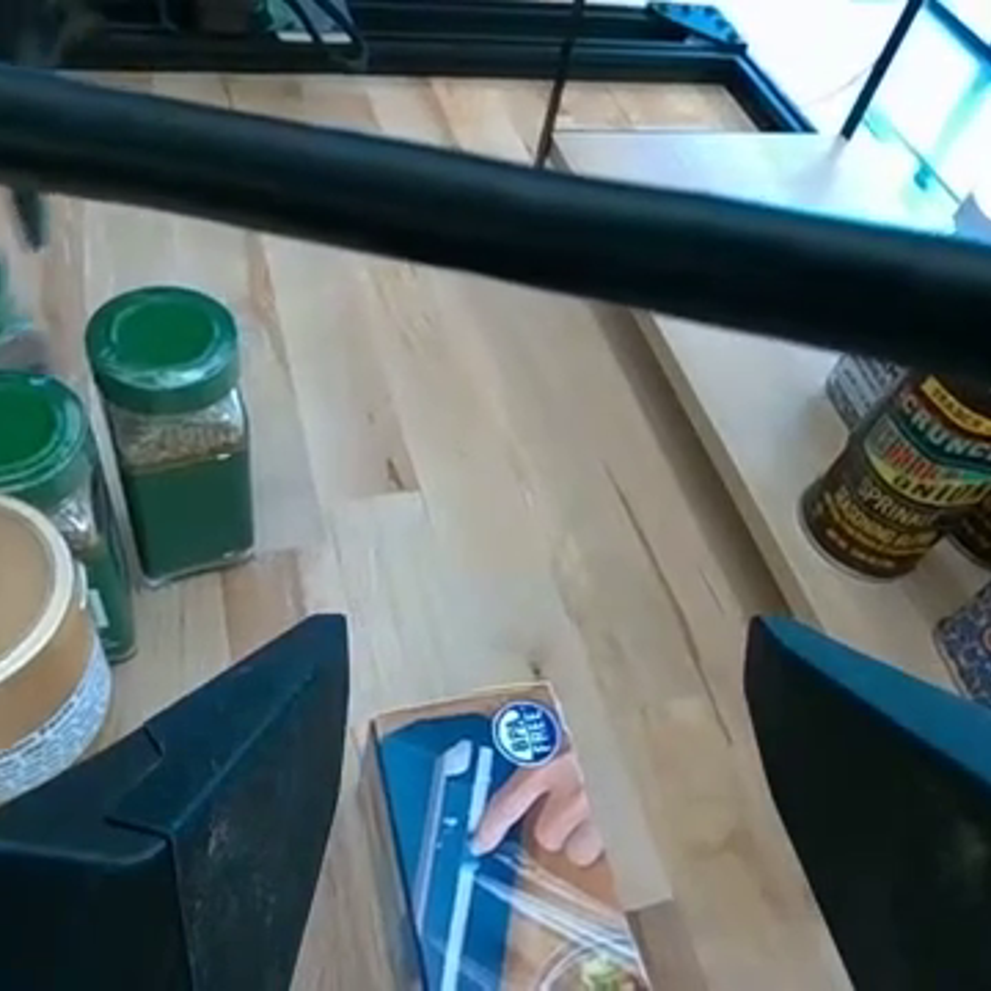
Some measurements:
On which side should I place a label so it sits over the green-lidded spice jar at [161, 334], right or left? Left
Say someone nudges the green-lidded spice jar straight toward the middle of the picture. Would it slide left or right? Right
